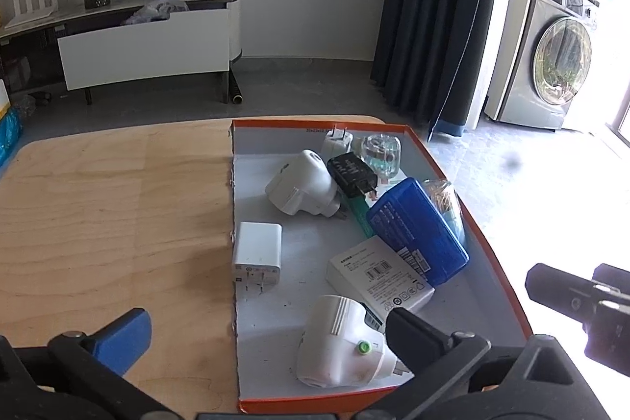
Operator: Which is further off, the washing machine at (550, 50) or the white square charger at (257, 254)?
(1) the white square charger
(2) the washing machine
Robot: (2)
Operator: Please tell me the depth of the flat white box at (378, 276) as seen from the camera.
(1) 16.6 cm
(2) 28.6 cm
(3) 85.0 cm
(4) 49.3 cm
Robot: (2)
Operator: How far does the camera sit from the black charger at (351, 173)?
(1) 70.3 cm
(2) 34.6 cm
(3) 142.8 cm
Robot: (2)
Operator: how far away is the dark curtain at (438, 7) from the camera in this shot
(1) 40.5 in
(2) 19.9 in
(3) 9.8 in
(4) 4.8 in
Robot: (1)
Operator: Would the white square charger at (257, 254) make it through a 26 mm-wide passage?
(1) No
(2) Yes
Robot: (1)
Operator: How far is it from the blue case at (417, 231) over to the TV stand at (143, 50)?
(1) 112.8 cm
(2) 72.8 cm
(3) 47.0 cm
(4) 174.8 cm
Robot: (1)
